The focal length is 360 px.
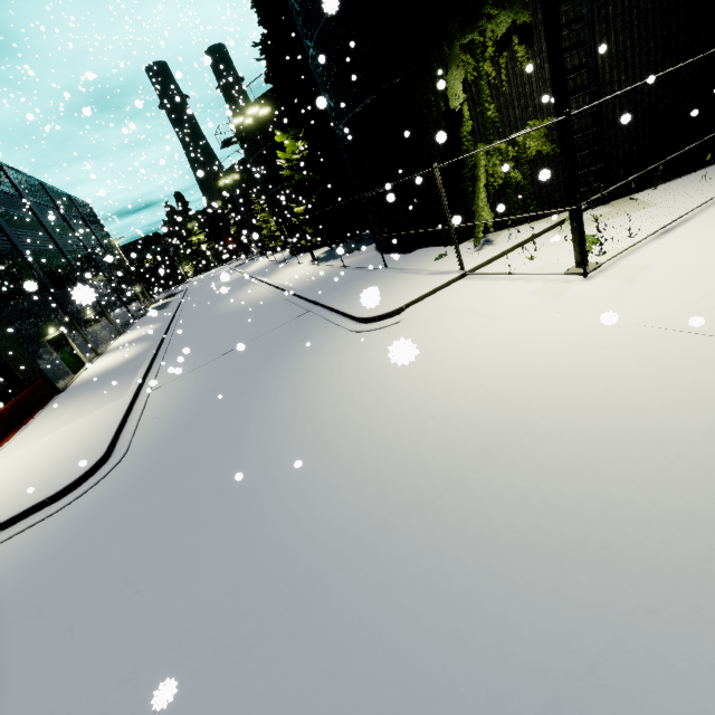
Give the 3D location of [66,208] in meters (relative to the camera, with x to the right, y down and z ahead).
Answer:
(-31.11, -15.94, 38.22)

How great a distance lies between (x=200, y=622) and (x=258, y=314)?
594 inches

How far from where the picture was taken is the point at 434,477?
451cm

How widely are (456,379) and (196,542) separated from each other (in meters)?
4.78

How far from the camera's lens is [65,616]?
4.86m

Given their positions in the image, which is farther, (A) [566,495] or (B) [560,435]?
(B) [560,435]

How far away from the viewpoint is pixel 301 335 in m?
12.0

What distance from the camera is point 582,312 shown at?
6.61 metres

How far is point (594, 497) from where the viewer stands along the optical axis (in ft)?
11.6

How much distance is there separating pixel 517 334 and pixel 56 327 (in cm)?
2685

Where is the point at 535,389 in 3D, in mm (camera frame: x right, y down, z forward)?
(2611, 467, 5238)

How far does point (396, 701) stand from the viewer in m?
2.75

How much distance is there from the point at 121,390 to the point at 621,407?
58.2 ft

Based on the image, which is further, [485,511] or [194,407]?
[194,407]

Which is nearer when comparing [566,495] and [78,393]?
[566,495]

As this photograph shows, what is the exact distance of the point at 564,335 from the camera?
20.2 feet

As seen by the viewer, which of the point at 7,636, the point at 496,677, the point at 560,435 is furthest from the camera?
the point at 7,636

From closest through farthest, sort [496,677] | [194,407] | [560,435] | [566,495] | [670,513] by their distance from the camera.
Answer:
[496,677] < [670,513] < [566,495] < [560,435] < [194,407]

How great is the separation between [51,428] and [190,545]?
41.3 ft

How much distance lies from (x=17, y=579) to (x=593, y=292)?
11.5 metres

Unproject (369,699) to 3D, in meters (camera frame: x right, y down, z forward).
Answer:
(0.09, 2.70, 2.82)

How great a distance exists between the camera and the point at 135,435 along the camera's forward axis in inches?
384

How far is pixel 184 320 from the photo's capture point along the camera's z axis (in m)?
26.2
